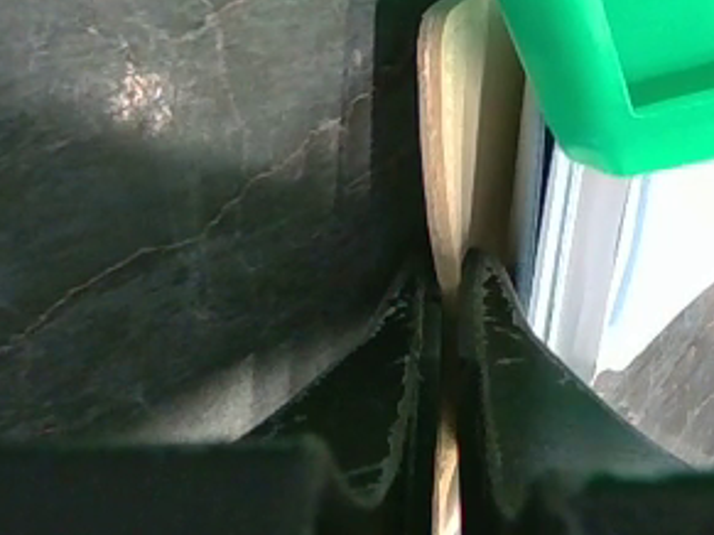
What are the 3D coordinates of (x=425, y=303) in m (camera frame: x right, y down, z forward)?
(0.009, 0.004, 0.123)

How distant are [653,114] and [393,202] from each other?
48mm

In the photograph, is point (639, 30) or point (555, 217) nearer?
point (639, 30)

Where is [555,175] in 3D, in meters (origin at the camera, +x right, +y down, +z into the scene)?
(0.029, -0.014, 0.139)

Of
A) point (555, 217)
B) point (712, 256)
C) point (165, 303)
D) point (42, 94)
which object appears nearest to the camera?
point (42, 94)

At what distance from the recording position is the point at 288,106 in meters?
0.115

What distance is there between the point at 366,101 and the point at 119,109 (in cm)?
3.8

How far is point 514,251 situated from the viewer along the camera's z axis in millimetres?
149

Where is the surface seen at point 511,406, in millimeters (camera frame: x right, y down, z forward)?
(14, 12, 89)

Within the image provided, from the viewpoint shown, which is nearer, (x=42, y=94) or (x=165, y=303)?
(x=42, y=94)

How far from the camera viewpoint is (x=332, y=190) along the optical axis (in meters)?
0.128

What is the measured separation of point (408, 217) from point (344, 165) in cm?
2.0

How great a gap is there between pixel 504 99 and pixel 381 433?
0.068 m

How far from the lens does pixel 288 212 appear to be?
12.4 centimetres

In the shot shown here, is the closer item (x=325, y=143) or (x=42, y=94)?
(x=42, y=94)

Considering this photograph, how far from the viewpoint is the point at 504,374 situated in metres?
0.097

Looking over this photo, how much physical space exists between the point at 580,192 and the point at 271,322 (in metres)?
0.052

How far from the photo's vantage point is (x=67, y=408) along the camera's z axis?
11.0 centimetres

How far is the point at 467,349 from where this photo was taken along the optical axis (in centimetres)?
10.8

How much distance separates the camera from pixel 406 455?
7.9 centimetres

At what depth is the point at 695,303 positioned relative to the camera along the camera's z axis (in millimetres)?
283

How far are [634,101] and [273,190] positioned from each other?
4.5 centimetres

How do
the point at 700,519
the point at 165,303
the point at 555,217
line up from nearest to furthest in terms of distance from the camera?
the point at 700,519 < the point at 165,303 < the point at 555,217
